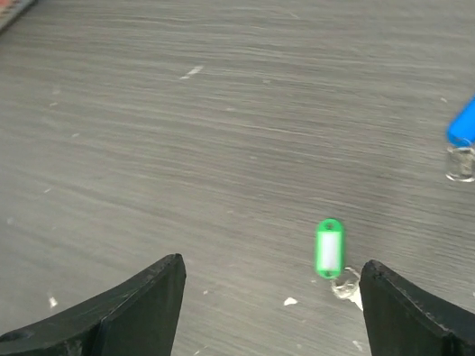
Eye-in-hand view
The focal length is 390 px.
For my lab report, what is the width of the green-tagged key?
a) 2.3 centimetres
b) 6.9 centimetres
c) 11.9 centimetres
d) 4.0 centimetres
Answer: a) 2.3 centimetres
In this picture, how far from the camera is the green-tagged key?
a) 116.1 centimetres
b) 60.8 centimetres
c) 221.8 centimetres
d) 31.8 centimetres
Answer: d) 31.8 centimetres
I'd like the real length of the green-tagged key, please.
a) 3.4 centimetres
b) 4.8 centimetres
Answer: b) 4.8 centimetres
